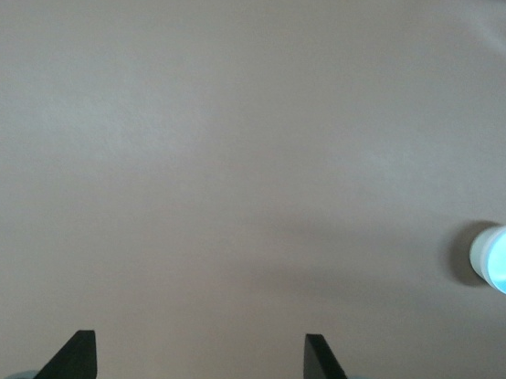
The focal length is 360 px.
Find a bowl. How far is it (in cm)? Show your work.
Pixel: (496, 260)
Edges: (490, 227), (490, 286)
Size in pixels = 286 - 227 = 59 px
Physical size ≈ 9.9 cm
Depth = focal length × physical size / size in pixels = 360 × 9.9 / 59 = 60.4 cm
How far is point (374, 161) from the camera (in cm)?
59.9
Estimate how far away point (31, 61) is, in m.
0.572
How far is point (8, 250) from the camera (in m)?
0.612
